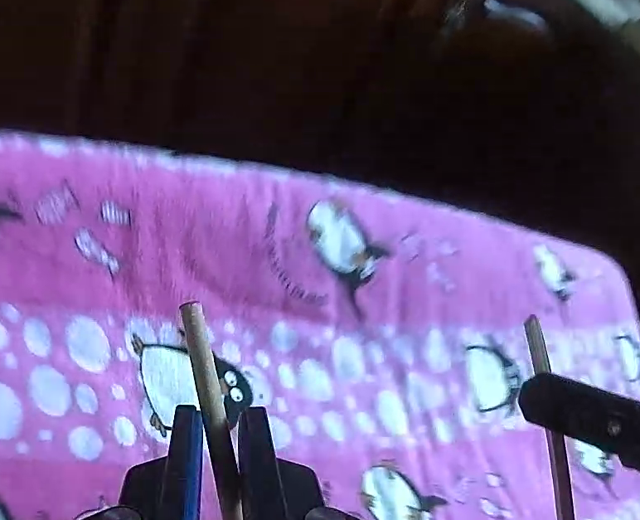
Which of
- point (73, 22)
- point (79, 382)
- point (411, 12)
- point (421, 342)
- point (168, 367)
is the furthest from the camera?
point (411, 12)

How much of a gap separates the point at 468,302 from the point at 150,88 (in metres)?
0.544

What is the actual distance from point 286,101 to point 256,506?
2.399ft

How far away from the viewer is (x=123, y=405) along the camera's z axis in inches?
7.74

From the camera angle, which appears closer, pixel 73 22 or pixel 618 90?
pixel 73 22

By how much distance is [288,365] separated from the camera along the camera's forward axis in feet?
0.809

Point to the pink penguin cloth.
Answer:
(25, 275)

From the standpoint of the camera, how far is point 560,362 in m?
0.342

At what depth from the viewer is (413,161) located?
36.95 inches

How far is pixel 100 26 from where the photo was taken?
1.836 ft

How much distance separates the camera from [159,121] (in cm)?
70.6

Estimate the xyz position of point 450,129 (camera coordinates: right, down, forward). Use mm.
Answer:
(246, -238, 902)

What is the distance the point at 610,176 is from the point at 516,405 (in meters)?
0.715

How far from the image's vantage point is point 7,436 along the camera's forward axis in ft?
0.535

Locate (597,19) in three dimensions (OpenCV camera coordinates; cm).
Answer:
(53.3, -44.2, 77.1)

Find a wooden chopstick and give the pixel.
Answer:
(203, 358)

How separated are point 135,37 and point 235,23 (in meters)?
0.133

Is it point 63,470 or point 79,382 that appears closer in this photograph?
point 63,470

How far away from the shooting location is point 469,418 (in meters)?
0.283
